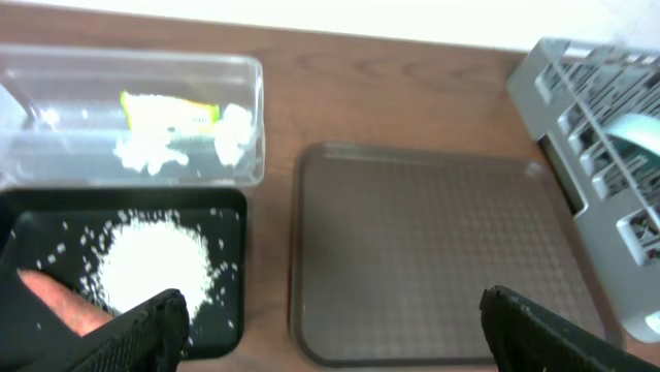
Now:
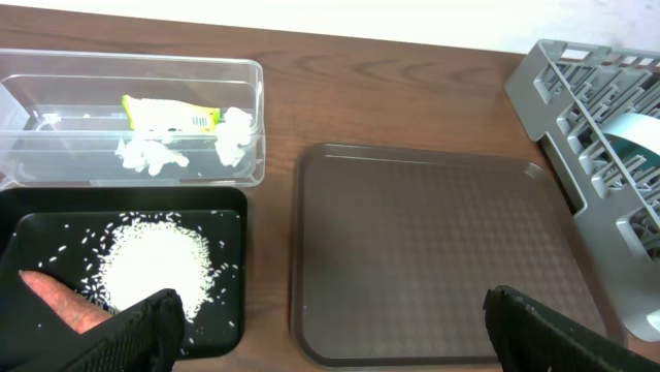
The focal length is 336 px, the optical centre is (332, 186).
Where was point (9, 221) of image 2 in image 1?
[7, 219]
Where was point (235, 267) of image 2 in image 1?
[234, 267]
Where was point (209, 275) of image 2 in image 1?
[209, 275]
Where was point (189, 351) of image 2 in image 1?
[188, 352]
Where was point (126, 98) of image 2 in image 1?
[124, 95]
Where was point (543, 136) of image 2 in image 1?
[544, 136]
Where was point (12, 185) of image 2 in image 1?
[10, 184]
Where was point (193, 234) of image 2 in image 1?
[192, 233]
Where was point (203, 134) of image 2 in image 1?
[202, 134]
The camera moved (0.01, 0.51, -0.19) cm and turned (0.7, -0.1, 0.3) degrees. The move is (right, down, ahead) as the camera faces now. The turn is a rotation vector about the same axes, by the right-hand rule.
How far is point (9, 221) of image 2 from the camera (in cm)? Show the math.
In image 1: (7, 219)
Lens distortion: small
Without the rotation = (7, 219) rotated by (-0.7, 0.1, -0.3) degrees = (8, 225)
Parallax in y = 225 - 221 = 4 px, too small to triangulate
Estimated depth ~ 37.2 cm
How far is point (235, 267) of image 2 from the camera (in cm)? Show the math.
In image 1: (234, 267)
Lens distortion: small
Without the rotation = (234, 267) rotated by (-0.7, 0.1, -0.3) degrees = (235, 272)
Parallax in y = 272 - 267 = 5 px, too small to triangulate
Estimated depth ~ 39.0 cm
